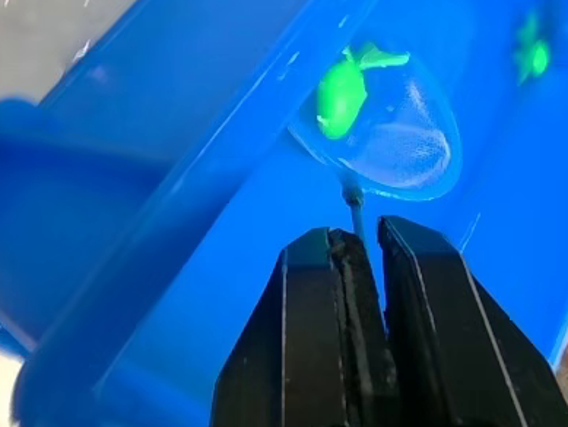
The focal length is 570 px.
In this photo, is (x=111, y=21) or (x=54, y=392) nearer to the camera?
(x=54, y=392)

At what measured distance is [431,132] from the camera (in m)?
0.215

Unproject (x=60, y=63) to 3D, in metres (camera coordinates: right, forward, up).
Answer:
(-0.062, 0.162, 0.042)

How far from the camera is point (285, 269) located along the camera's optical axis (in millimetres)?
75

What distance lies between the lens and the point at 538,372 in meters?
0.061

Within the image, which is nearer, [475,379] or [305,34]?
[475,379]

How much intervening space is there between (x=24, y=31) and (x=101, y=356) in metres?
0.108

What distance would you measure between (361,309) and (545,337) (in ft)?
0.598

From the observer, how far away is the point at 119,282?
0.083 metres

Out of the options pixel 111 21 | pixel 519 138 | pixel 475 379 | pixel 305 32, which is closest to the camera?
pixel 475 379

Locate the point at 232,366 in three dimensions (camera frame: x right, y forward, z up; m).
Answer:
(-0.006, 0.065, -0.017)

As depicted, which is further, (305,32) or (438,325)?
(305,32)

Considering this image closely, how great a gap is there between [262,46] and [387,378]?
0.071 m

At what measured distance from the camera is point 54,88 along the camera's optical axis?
0.159 m

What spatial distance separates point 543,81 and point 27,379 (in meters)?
0.297

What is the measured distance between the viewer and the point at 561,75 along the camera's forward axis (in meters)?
0.294

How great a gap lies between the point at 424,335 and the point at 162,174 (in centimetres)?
5.4

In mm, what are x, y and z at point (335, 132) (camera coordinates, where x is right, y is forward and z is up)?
(16, 180, 26)

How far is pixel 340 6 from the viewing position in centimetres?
10.4

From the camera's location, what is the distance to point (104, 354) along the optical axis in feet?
0.275

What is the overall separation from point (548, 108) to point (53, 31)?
0.782 feet

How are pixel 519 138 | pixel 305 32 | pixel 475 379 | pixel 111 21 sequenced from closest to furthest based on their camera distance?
pixel 475 379
pixel 305 32
pixel 111 21
pixel 519 138

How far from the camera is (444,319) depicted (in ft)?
0.214
